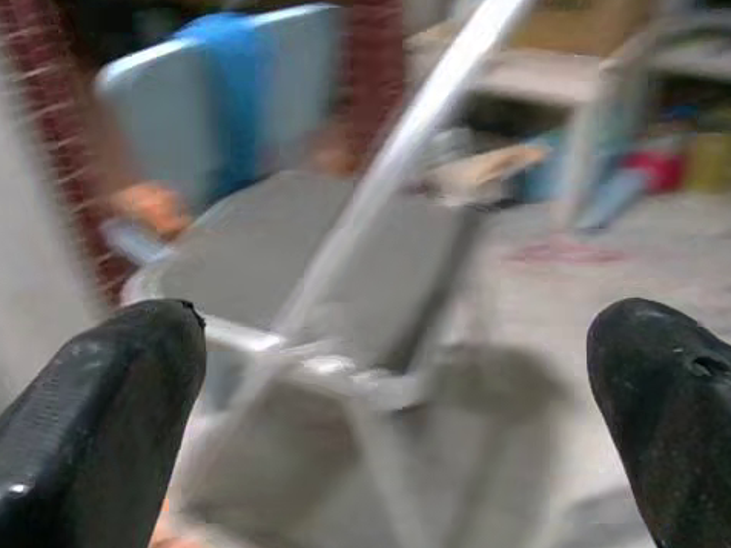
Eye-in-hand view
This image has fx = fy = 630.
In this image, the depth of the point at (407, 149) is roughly 51.7 centimetres.
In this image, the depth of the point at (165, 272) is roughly 79.3 centimetres.
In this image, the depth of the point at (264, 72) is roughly 88.0 centimetres.
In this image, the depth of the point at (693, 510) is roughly 7.2 centimetres.
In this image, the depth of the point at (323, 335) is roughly 59.4 centimetres.
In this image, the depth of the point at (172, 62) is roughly 80.8 centimetres.
